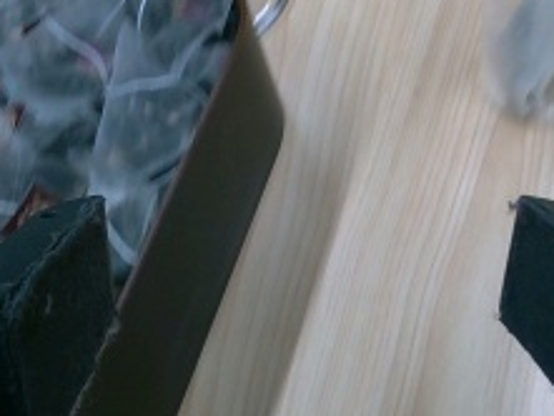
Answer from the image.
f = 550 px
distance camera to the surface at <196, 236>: 6.9 inches.
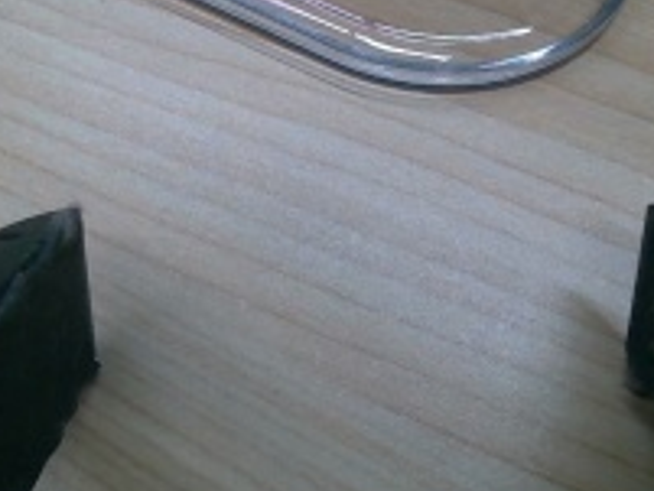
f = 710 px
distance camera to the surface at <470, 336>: 4.3 inches.
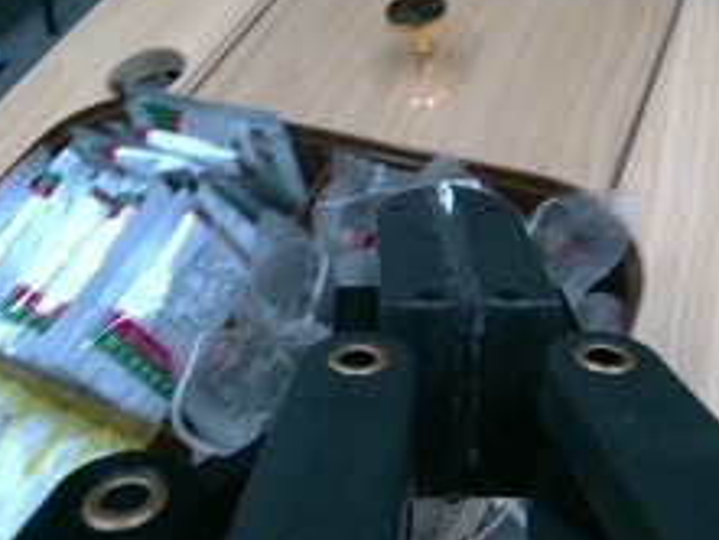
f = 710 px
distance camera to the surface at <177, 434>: 8.2 inches.
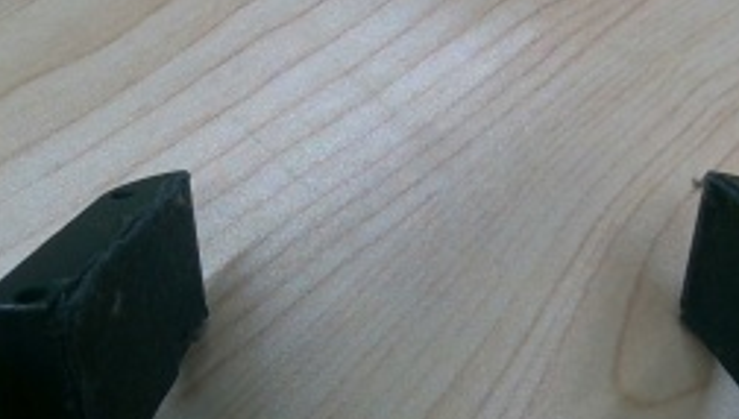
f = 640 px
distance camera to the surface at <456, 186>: 4.4 inches.
